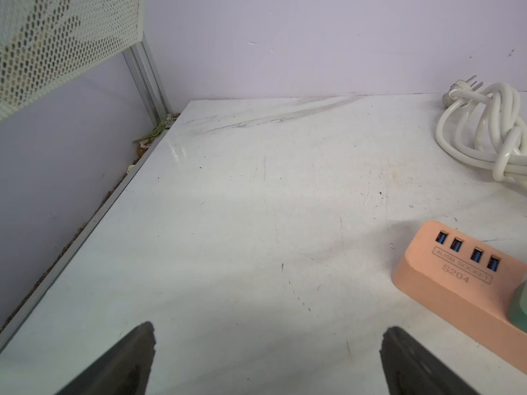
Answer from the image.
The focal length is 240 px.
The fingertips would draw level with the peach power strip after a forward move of 2.3 inches.
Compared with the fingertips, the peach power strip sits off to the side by 4.8 inches right.
